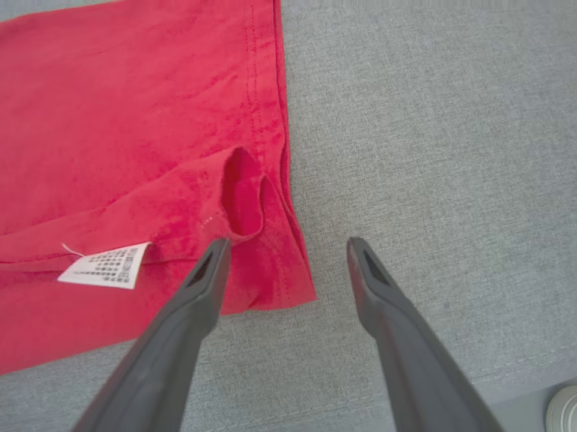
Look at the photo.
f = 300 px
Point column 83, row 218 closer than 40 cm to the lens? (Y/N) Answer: Y
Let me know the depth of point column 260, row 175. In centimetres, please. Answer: 15.1
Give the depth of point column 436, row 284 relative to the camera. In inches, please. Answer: 5.9
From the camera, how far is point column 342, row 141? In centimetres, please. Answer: 16.8
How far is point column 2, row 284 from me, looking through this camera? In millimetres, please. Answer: 150
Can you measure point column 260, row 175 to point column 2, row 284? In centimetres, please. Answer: 14.4
